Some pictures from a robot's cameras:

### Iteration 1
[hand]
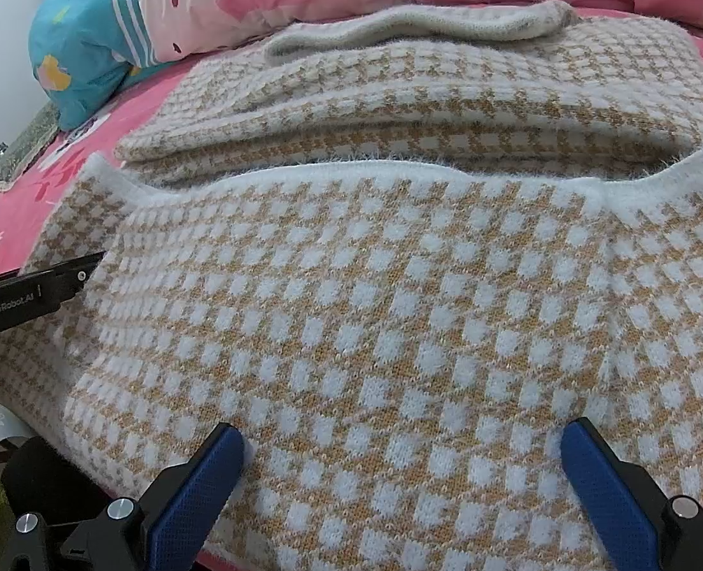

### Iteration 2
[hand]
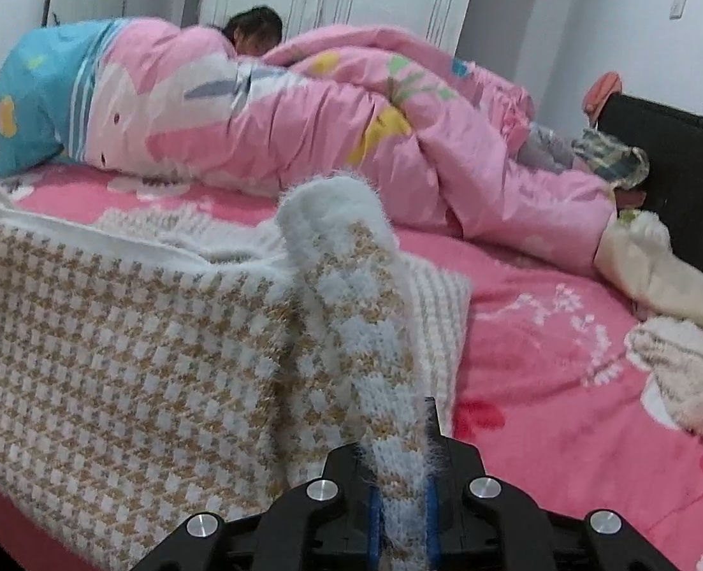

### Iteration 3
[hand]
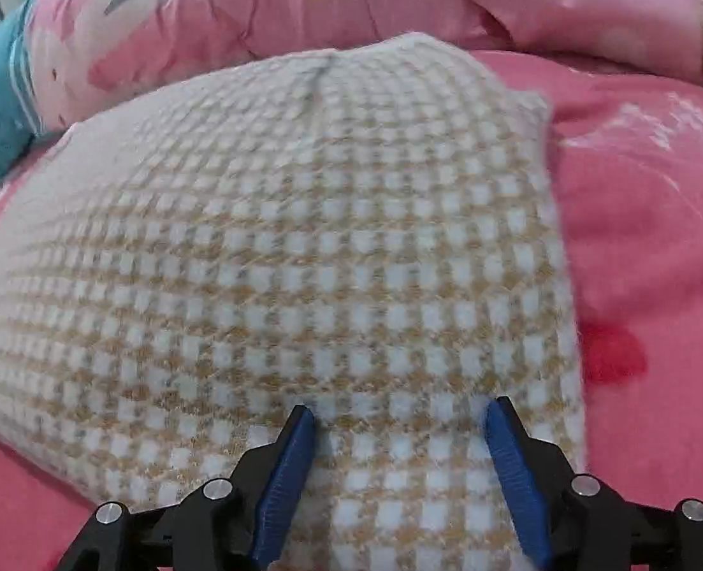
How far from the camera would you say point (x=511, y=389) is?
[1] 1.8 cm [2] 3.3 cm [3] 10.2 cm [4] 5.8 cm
3

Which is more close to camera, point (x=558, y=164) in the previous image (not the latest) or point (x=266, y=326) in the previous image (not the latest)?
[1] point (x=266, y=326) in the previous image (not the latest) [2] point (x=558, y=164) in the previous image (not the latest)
1

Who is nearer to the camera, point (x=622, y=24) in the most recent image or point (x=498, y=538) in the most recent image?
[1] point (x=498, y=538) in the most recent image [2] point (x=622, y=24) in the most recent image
1

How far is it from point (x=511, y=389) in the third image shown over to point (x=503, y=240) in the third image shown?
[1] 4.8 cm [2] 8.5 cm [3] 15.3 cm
1

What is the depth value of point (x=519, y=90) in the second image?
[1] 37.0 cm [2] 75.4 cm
2

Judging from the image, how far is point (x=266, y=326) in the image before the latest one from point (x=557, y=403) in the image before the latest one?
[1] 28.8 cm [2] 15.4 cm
1

